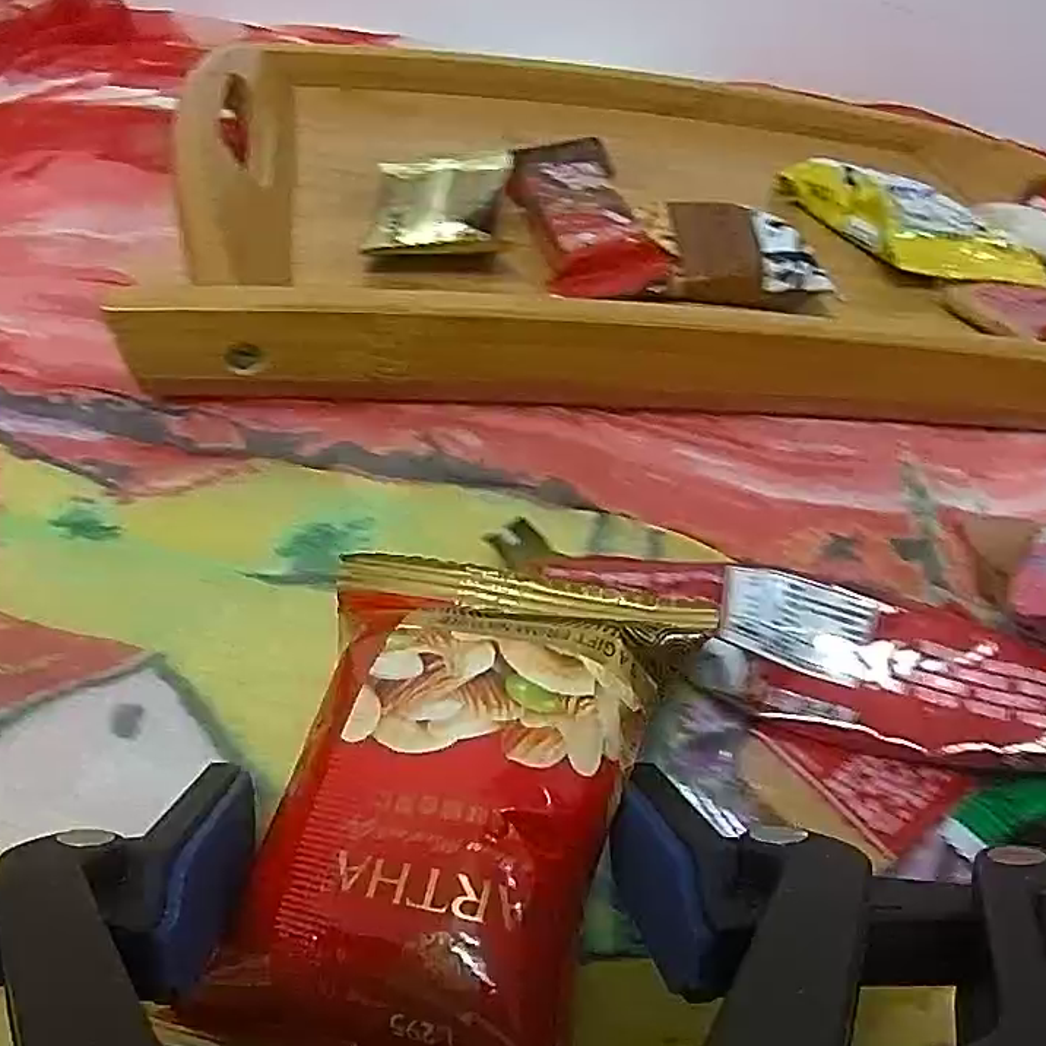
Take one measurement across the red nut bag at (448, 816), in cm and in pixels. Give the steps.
True span ≈ 3.8 cm
Endpoints: (296, 767), (595, 864)
Span in the image = √((595 - 296)² + (864 - 767)²) = 314 px
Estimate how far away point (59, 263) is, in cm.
30.4
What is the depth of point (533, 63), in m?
0.45
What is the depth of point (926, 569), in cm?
23.1
